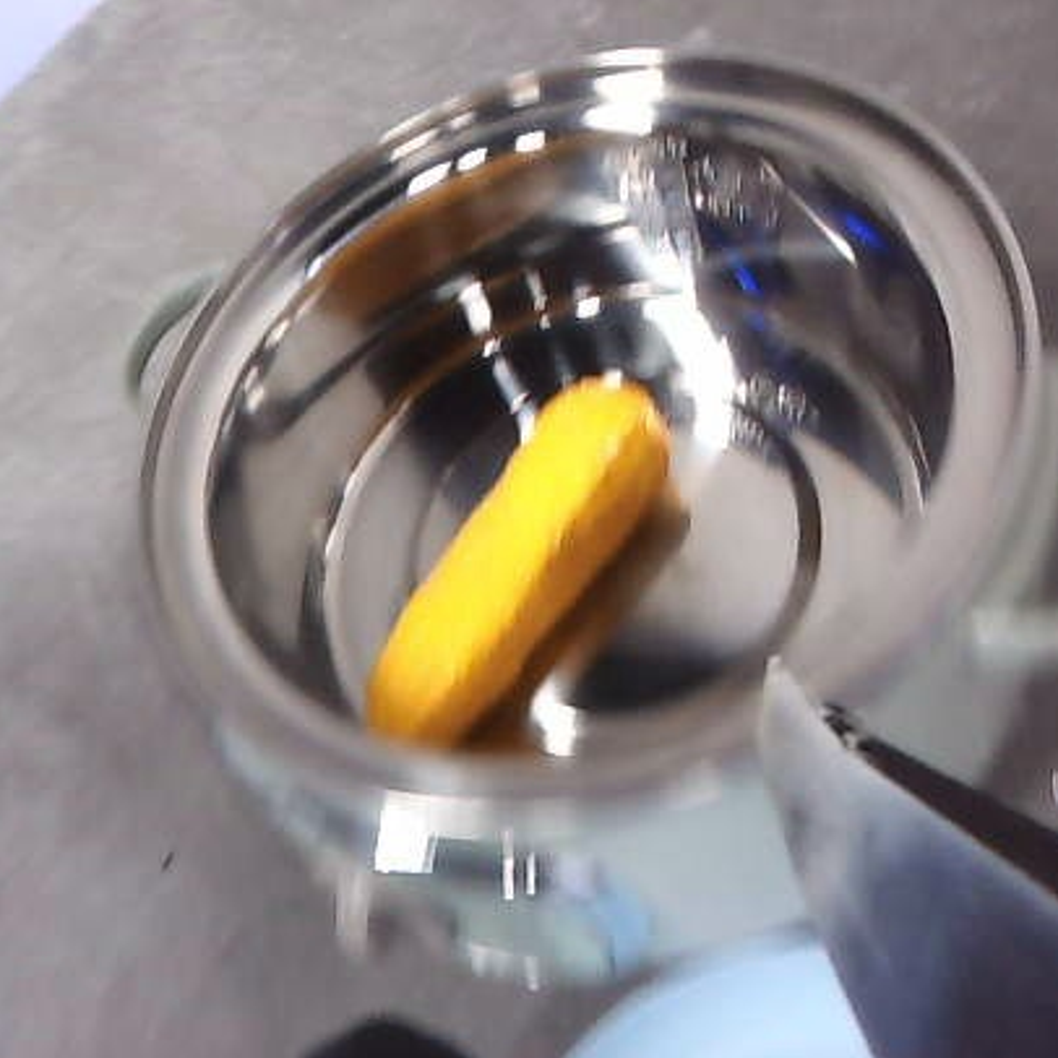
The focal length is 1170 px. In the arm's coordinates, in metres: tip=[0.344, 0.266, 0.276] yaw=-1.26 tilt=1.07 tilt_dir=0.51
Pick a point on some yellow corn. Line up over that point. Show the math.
Yellow corn: at (527, 561)
Spot straight below the gripper: below the picture
Error right in the picture ~ -0.007 m
Error up in the picture ~ 0.131 m
Picture right, in the arm's axes = (cos(yaw), sin(yaw)) = (cos(-1.26), sin(-1.26)) = (0.306, -0.952)
Picture up, in the arm's axes = (-sin(yaw), cos(yaw)) = (0.952, 0.306)
Move = error right * picture right + error up * picture up = -0.007 * (0.306, -0.952) + 0.131 * (0.952, 0.306) = (0.123, 0.047) m
Target = tip + move = (0.344, 0.266) + (0.123, 0.047) = (0.467, 0.313) m
Distance to move = sqrt(0.123**2 + 0.047**2) = 0.132 m
Lined up before moving (within 0.02 m)? 0.132 >= 0.02, so no
